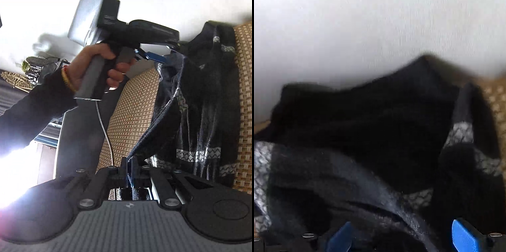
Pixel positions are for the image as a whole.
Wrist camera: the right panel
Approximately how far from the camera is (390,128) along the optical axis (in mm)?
275

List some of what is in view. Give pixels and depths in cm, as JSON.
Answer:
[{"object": "white backrest", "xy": [327, 13], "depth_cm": 21.2}]

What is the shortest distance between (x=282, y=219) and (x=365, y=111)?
150 mm

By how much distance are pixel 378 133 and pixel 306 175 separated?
91 millimetres

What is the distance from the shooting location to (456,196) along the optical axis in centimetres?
22.7

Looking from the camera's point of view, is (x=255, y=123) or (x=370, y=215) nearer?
(x=370, y=215)

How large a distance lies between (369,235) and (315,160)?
0.09 m

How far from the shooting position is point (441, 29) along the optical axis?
247mm

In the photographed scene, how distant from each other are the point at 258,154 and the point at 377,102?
146 millimetres

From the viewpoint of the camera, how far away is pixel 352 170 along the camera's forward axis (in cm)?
23.2

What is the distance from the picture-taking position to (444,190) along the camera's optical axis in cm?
23.5

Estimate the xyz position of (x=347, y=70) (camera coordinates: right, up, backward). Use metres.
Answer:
(-0.036, 0.063, -0.273)

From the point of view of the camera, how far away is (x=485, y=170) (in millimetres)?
235

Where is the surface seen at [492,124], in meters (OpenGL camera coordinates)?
(0.120, 0.004, -0.247)

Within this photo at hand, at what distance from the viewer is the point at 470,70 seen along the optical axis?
0.30m

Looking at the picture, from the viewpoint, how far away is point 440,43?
0.863 feet
